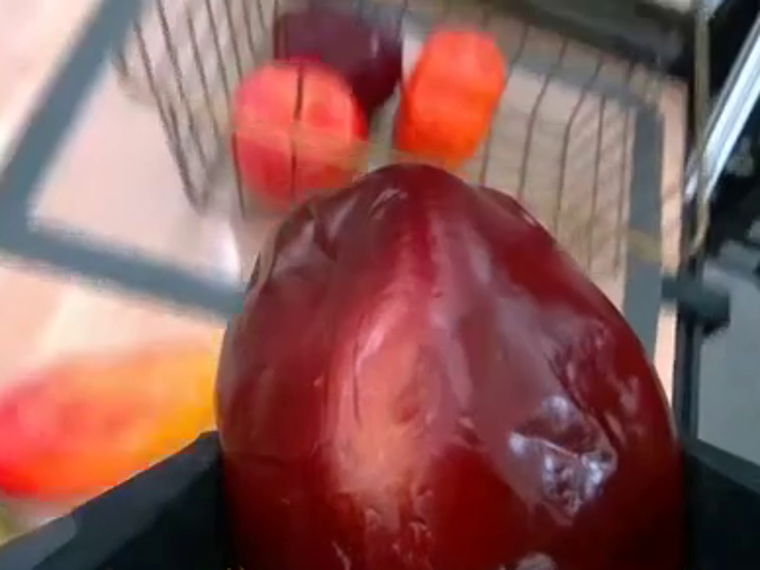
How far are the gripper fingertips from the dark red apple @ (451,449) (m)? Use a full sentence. The straight-line distance between the gripper tips and the dark red apple @ (451,449) is 0.04 m.
